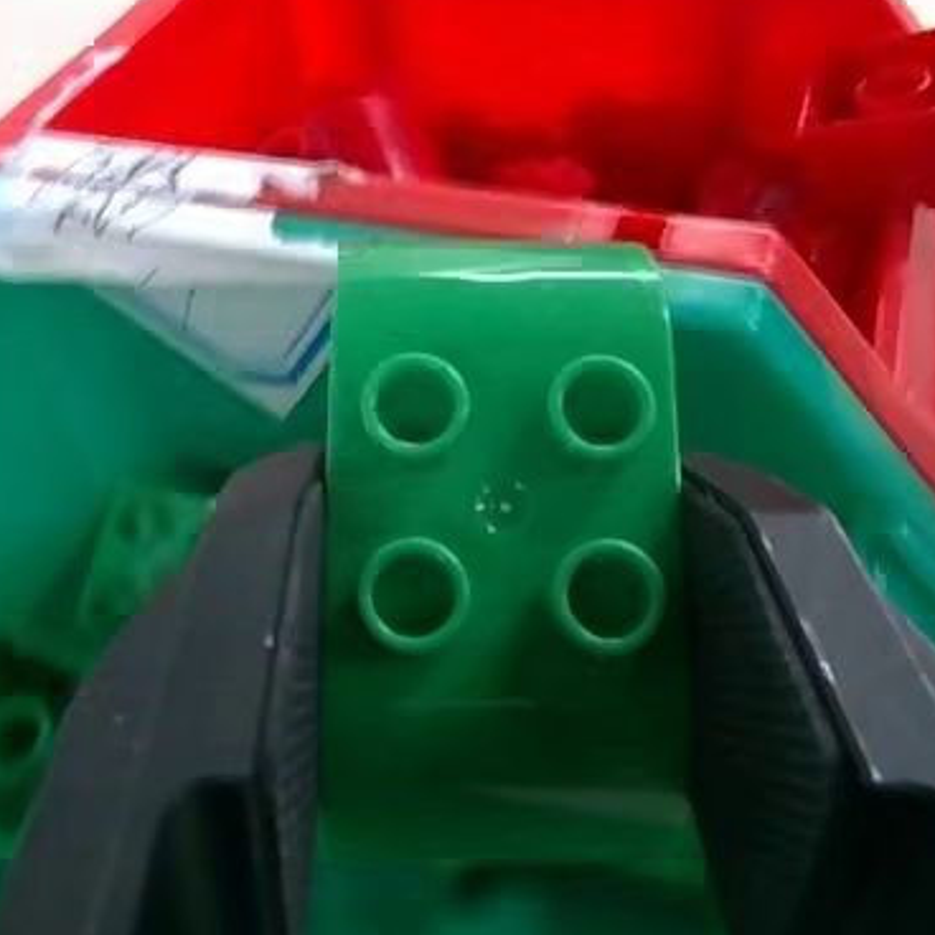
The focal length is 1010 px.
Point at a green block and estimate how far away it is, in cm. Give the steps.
Location: (501, 628)
Endpoints: (509, 250), (509, 860)
Size in the image = 860 - 250 = 610 px
True size ≈ 5.3 cm
Depth = focal length × true size / size in the image = 1010 × 5.3 / 610 = 8.8 cm
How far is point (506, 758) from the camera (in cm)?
7.9
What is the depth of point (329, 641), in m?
0.081
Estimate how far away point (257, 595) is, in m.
0.067
